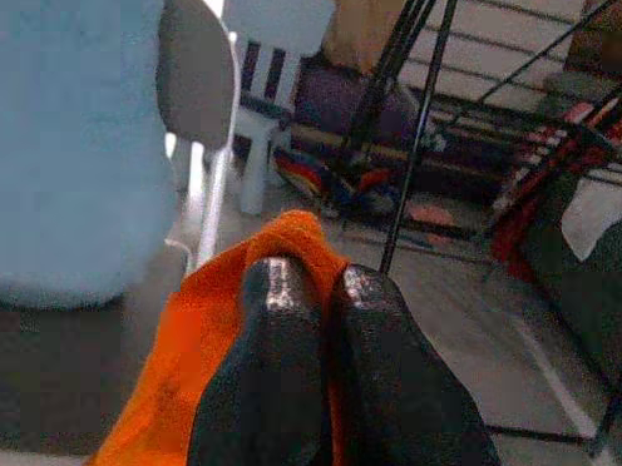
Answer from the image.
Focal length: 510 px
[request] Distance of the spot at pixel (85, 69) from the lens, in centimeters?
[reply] ~48.6 cm
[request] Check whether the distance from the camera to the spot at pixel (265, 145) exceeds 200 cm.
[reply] No
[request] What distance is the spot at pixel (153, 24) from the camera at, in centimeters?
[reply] ~51.4 cm
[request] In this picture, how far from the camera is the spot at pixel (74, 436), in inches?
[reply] ~16.2 in
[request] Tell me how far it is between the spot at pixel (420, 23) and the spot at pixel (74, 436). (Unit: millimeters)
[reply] ~951 mm
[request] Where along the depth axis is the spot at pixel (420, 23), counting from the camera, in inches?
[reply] ~40.8 in
